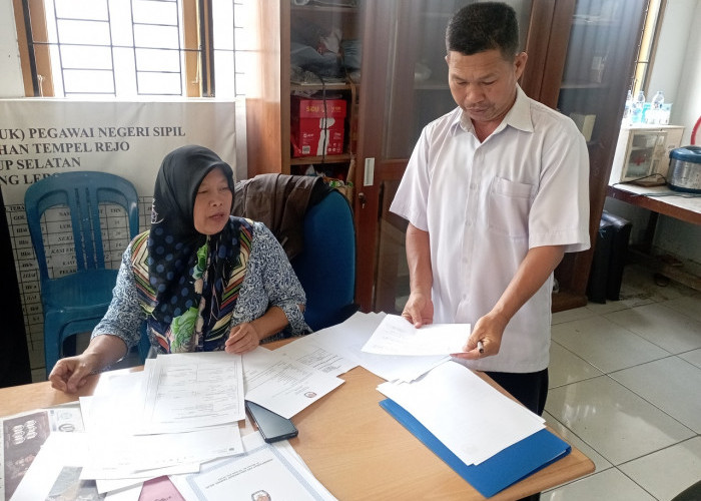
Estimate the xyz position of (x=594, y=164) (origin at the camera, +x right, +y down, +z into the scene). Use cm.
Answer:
(141, -50, 320)

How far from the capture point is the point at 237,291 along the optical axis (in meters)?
1.46

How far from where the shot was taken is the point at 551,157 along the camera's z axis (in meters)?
1.34

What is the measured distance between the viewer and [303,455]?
1009mm

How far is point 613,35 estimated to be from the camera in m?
2.96

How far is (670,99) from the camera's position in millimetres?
3826

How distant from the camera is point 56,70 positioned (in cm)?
235

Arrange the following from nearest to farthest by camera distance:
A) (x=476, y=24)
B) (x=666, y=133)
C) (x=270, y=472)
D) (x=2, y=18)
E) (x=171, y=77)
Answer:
1. (x=270, y=472)
2. (x=476, y=24)
3. (x=2, y=18)
4. (x=171, y=77)
5. (x=666, y=133)

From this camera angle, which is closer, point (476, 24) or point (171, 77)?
point (476, 24)

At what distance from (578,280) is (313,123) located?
2.04 metres

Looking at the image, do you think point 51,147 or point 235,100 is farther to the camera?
point 235,100

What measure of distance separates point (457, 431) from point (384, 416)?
0.15 m

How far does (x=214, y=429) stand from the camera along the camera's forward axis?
1060mm

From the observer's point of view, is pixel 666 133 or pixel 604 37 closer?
pixel 604 37

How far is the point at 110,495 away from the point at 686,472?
6.88ft

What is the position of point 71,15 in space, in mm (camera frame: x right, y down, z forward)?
(-1163, -980, 2307)

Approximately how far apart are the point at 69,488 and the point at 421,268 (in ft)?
3.31

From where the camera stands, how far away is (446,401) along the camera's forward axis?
114cm

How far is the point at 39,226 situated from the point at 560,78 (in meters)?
2.50

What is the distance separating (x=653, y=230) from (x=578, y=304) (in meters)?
1.15

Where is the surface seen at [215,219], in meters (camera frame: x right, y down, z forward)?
(-0.34, -0.08, 1.41)

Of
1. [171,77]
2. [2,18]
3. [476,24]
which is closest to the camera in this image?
[476,24]

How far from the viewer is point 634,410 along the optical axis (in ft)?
8.12
